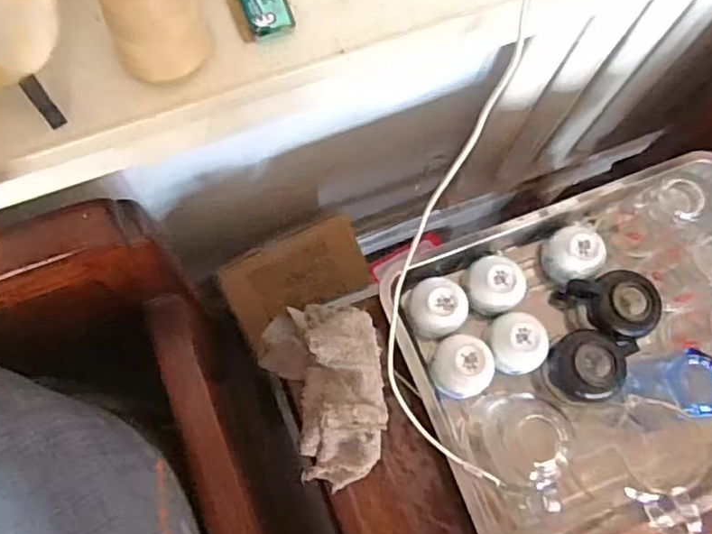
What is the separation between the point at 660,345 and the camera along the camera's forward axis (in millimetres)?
694

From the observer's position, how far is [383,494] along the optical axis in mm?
625

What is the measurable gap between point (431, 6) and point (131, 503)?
1.301 ft

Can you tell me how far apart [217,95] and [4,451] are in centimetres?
27.5

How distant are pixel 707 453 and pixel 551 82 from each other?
1.448ft

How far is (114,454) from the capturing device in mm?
474

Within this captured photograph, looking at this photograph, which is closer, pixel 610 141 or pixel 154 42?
pixel 154 42

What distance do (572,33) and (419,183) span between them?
36.6 centimetres

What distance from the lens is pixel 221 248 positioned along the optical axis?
3.073 ft

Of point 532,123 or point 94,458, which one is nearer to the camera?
point 94,458

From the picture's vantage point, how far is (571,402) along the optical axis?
661 millimetres

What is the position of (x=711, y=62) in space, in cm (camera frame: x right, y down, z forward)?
(48.3, -27.9, 87.5)

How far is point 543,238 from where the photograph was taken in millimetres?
707

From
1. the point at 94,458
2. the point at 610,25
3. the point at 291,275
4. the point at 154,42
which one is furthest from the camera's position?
the point at 291,275

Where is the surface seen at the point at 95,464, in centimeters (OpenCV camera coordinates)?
(-18.7, 14.1, 44.5)

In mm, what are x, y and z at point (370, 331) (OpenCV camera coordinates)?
(14, 64, 629)

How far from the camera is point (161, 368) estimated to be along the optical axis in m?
0.558

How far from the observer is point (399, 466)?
63.1 cm

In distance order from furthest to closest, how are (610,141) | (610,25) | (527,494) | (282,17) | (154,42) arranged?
1. (610,141)
2. (610,25)
3. (527,494)
4. (282,17)
5. (154,42)

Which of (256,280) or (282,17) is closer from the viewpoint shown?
(282,17)

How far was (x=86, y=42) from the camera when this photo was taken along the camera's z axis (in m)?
0.368

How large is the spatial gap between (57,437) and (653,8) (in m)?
0.715

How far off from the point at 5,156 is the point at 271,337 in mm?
358
